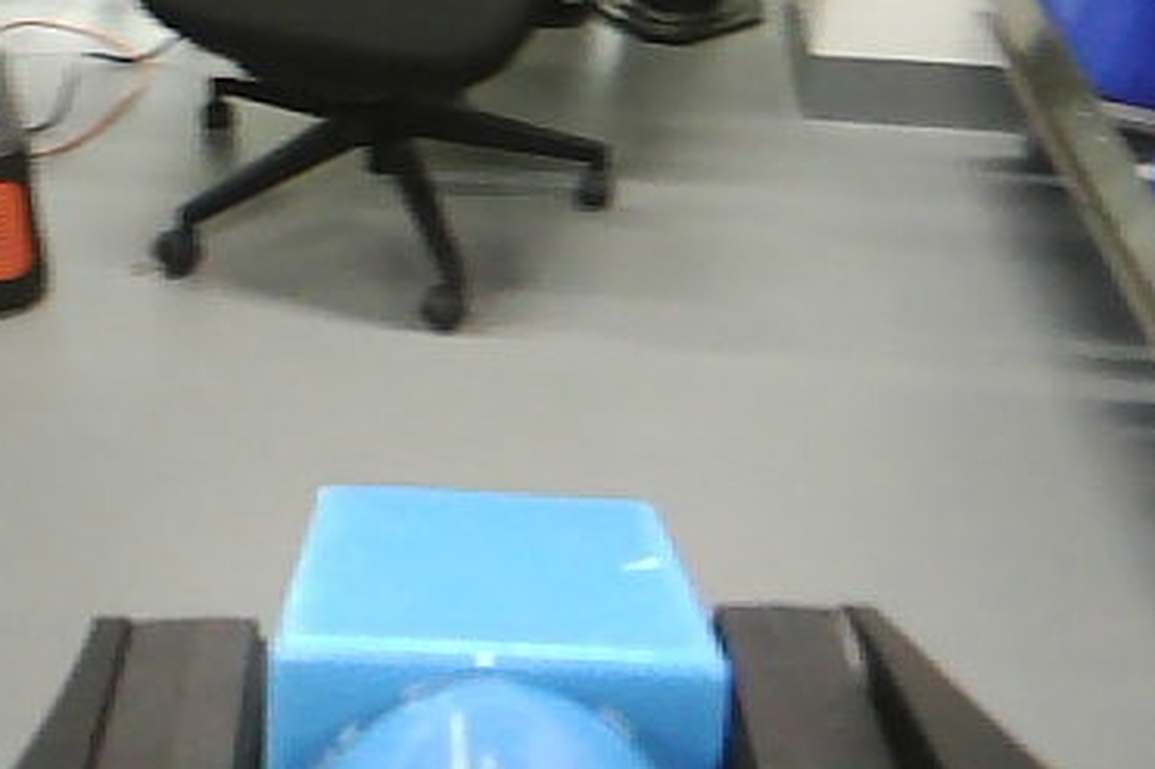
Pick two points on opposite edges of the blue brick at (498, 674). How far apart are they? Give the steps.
True size ≈ 3.0 cm
Opposite edges: (271, 669), (725, 679)
Apparent size = √((725 − 271)² + (679 − 669)²) = 454 px
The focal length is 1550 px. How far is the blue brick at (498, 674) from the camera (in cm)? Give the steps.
Distance from the camera = focal length × true size / apparent size = 1550 × 3.0 / 454 = 10.2 cm
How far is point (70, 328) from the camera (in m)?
1.948
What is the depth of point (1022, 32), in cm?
202.1
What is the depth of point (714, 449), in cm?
181.3
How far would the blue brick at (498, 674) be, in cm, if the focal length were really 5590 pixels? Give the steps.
Distance from the camera = focal length × true size / apparent size = 5590 × 3.0 / 454 = 36.9 cm
